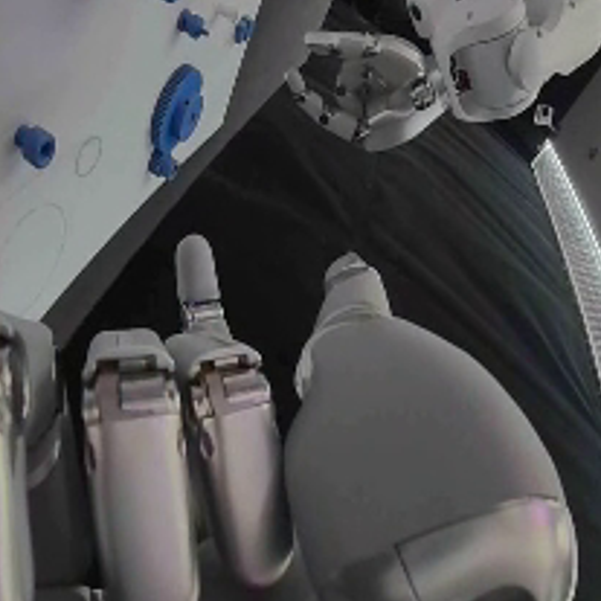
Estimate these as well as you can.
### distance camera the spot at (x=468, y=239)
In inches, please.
58.5

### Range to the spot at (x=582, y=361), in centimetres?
142.4

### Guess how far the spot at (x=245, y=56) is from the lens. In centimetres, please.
44.2

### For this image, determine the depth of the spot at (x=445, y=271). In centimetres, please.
129.6

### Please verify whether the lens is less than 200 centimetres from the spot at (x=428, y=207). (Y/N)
Y.

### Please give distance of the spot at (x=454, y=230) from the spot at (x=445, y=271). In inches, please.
10.0

